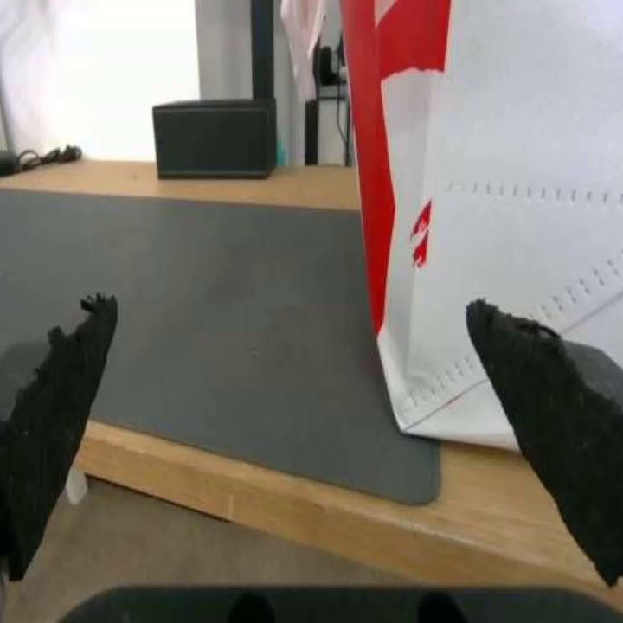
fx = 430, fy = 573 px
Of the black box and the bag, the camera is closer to the bag.
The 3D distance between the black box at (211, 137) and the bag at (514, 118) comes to 609 mm.
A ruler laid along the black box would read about 211 mm.
